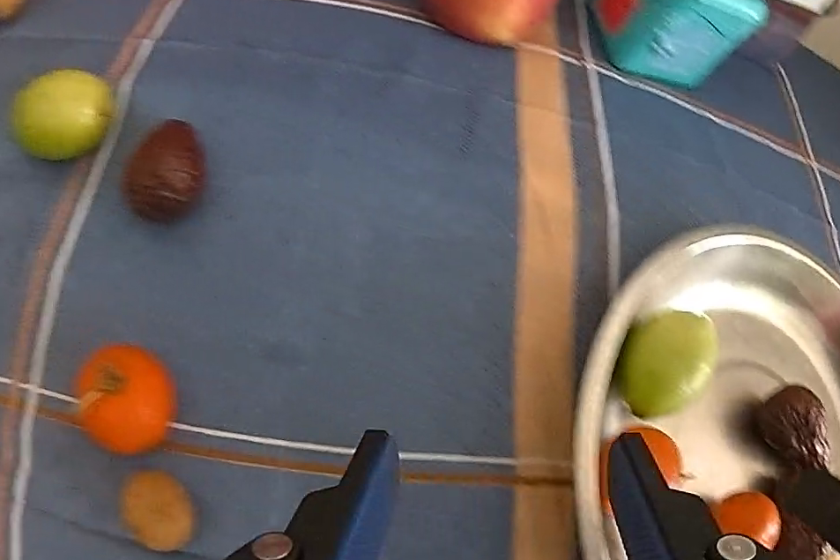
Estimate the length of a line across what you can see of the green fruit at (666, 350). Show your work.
Physical size ≈ 4.1 cm
Endpoints: (666, 310), (666, 414)
Size in the image = 414 - 310 = 104 px
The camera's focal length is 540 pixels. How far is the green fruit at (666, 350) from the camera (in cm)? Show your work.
Depth = focal length · physical size / size in the image = 540 · 4.1 / 104 = 21.3 cm
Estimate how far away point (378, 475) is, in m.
0.100
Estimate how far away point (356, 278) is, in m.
0.199
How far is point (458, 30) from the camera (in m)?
0.255
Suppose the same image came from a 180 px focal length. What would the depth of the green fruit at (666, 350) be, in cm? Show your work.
Depth = focal length · physical size / size in the image = 180 · 4.1 / 104 = 7.1 cm
